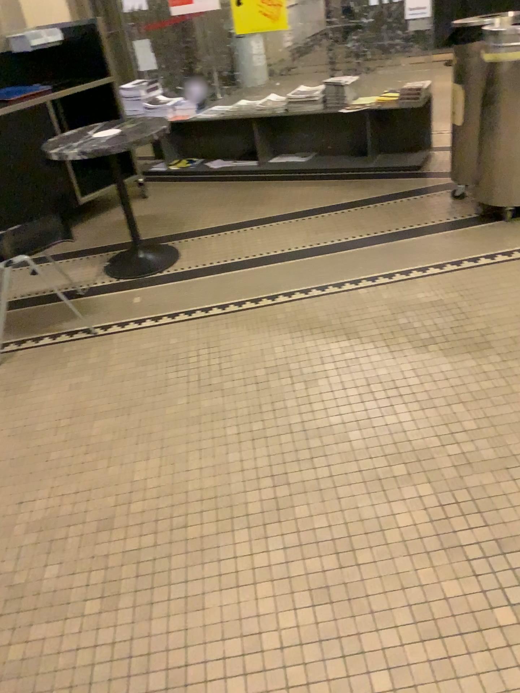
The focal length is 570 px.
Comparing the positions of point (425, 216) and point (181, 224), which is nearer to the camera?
point (425, 216)

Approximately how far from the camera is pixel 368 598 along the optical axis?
4.52 ft

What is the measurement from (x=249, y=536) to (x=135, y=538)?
1.08ft

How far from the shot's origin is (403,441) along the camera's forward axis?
1810 mm

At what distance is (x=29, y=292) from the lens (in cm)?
259

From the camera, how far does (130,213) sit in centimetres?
326

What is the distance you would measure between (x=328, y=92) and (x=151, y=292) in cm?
221

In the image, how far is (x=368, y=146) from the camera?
4.24 metres

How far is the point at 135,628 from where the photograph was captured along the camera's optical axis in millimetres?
1409

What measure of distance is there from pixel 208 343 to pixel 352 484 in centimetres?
100

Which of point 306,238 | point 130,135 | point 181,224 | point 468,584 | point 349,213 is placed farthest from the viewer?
point 181,224

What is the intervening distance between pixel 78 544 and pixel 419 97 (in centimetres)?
360

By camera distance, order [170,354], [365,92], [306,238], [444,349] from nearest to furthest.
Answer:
[444,349]
[170,354]
[306,238]
[365,92]

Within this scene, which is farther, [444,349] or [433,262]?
[433,262]

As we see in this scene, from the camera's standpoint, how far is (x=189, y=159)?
4.80 metres

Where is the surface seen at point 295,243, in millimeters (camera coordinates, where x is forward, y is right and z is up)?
(3217, 204, 535)

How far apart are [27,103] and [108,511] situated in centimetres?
282

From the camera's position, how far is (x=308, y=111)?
412 cm

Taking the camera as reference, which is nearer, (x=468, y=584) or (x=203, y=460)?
(x=468, y=584)

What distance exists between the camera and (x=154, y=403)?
216 cm

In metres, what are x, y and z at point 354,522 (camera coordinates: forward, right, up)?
(1.58, 0.26, -0.50)

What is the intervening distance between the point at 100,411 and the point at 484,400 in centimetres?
137

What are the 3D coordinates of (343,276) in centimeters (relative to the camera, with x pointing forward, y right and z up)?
(280, 42, 31)
